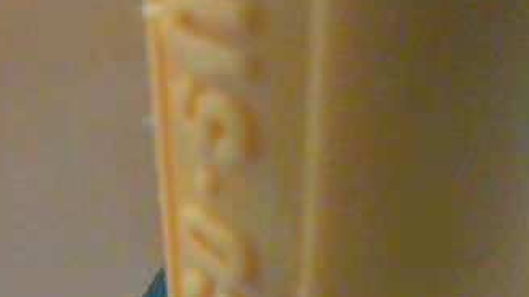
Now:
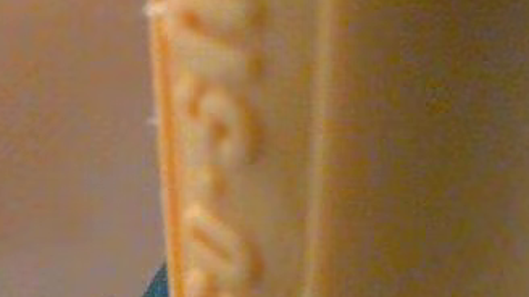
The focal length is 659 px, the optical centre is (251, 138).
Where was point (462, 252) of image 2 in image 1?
moved
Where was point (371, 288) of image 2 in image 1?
moved
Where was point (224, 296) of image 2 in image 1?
moved
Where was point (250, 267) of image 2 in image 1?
moved
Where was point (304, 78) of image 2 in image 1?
moved
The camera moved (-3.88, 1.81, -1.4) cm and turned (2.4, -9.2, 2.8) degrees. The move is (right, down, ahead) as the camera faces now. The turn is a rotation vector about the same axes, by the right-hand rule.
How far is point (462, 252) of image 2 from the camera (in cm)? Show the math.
Same point in image 1: it moved, so can't triangulate
Estimated depth ≈ 5.0 cm
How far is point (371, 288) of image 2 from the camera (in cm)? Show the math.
Same point in image 1: it moved, so can't triangulate
Estimated depth ≈ 5.3 cm
